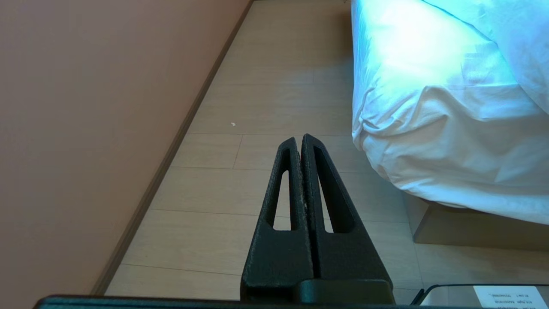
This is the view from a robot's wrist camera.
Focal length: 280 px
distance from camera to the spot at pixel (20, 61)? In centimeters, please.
roughly 55.8 centimeters

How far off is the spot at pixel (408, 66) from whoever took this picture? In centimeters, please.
roughly 45.0 centimeters

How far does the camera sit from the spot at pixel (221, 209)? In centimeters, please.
roughly 94.6 centimeters

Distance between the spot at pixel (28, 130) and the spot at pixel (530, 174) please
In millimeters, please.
roughly 963 millimeters

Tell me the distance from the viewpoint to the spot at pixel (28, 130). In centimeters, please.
roughly 57.5 centimeters

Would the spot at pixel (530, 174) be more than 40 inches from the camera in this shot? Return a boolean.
false

